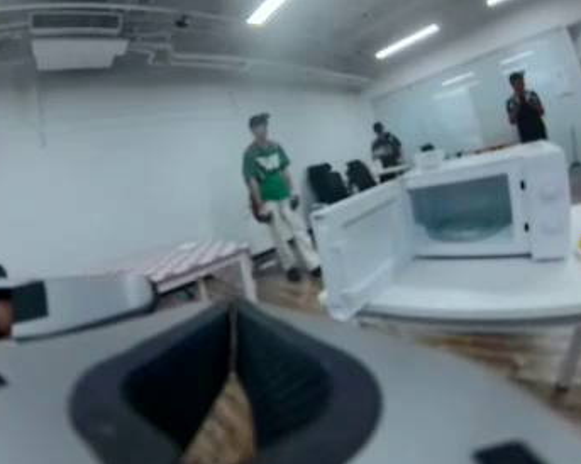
Would you say the point at (177, 171) is behind the point at (427, 310), depth-wise, from the camera's view?
Options: No | Yes
Yes

Tell me how far into the scene the point at (319, 88) sits, measured from the camera.
Options: 2.49 m | 4.76 m | 1.30 m
4.76 m

Depth to the point at (229, 207), please.
Options: 6.51 m | 1.80 m | 3.42 m
3.42 m

